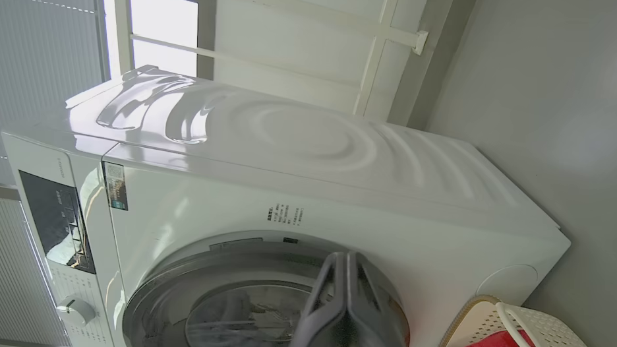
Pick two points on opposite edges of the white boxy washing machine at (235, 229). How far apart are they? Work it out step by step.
Actual span ≈ 83.2 cm
Endpoints: (46, 278), (493, 165)
Span in the image = √((493 - 46)² + (278 - 165)²) = 461 px
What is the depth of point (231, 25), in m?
1.121
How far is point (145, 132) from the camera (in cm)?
46.3
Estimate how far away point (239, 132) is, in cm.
53.7
